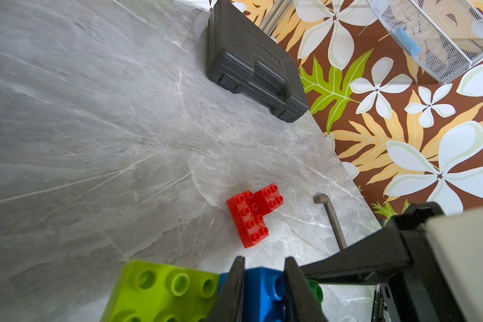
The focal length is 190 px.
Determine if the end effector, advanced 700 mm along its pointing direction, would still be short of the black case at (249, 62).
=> no
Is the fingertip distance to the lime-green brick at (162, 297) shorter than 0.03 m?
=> no
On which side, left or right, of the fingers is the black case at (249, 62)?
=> left
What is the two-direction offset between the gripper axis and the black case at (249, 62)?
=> left by 25 mm, up by 89 mm
